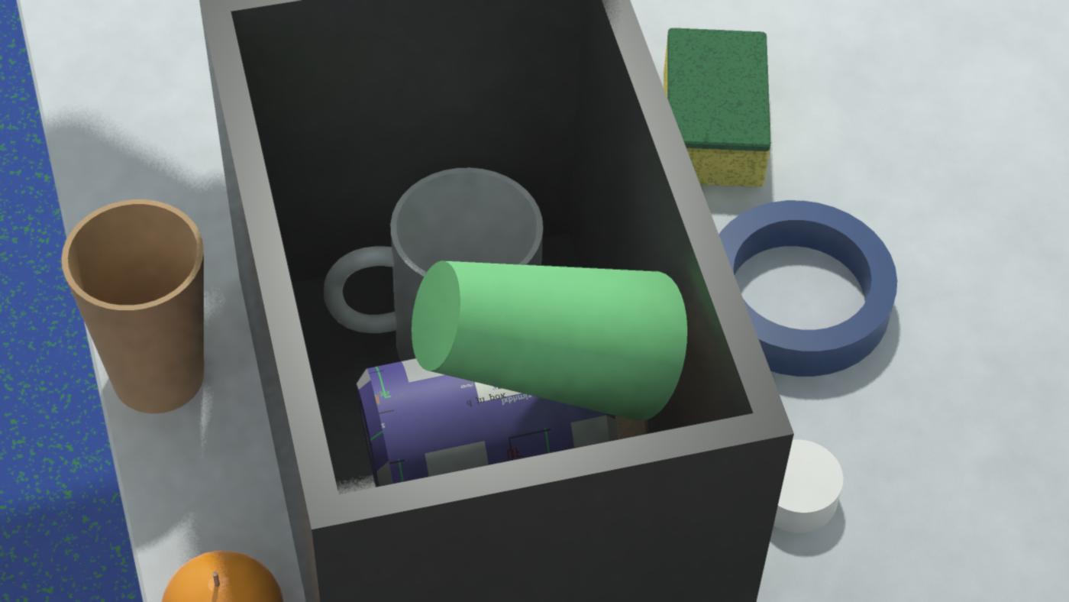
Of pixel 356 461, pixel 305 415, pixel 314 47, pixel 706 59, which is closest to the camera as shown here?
pixel 305 415

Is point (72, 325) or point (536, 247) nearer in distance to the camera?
point (536, 247)

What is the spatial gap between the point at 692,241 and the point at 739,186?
310 mm

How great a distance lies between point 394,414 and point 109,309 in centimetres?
16.5

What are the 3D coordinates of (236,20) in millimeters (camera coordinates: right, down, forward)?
(-142, -133, 1008)

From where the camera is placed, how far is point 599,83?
41.37 inches

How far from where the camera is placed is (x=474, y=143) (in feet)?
3.680

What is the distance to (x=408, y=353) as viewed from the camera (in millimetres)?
1129

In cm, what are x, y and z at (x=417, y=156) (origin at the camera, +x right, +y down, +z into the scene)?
(-6.2, -7.6, 111.9)

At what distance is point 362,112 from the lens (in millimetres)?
1081

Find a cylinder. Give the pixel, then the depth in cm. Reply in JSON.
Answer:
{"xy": [809, 488], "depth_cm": 108.6}

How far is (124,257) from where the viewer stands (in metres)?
1.101

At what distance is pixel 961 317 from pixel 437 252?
29.4cm

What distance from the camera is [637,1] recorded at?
1.319m

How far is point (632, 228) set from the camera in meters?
1.036

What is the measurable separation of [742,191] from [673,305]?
0.309 meters

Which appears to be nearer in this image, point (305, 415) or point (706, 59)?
point (305, 415)

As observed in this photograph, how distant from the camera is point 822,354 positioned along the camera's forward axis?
1.137 metres
